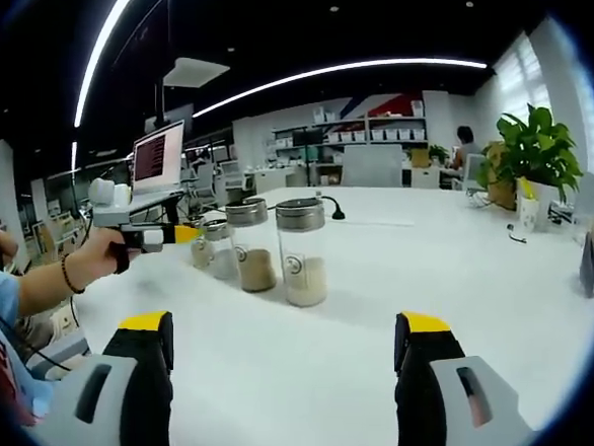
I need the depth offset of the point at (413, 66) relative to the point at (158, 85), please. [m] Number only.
2.64
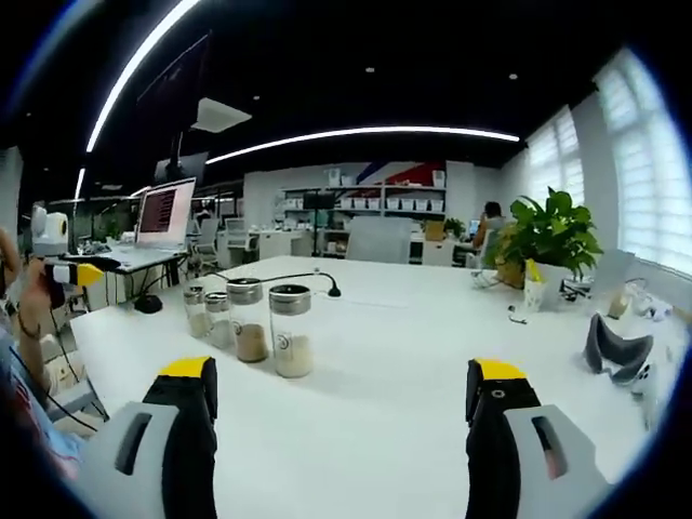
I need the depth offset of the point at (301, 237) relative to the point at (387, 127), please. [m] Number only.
0.97
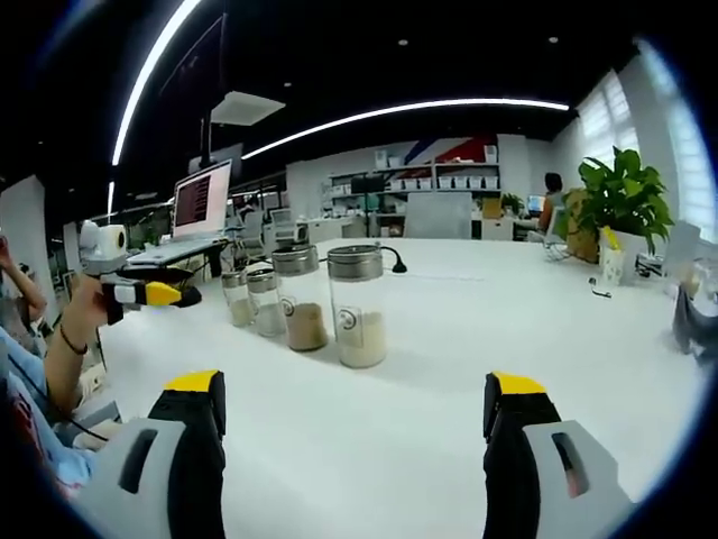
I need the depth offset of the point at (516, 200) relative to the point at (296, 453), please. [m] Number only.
2.34
